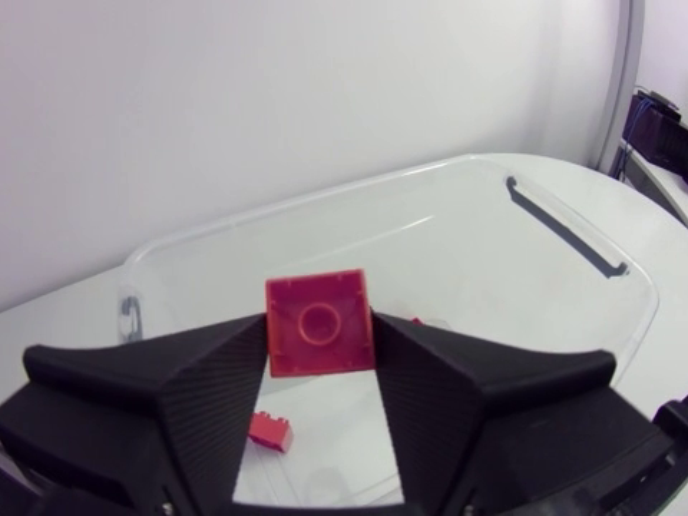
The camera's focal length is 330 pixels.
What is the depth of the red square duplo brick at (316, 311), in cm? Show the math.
Real size ≈ 3.1 cm
Endpoints: (313, 275), (323, 373)
Apparent size = sqrt((323 - 313)^2 + (373 - 275)^2) = 99 px
Distance from the camera = focal length * real size / apparent size = 330 * 3.1 / 99 = 10.3 cm
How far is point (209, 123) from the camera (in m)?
0.385
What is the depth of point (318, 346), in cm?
9.6
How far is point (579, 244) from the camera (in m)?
0.174
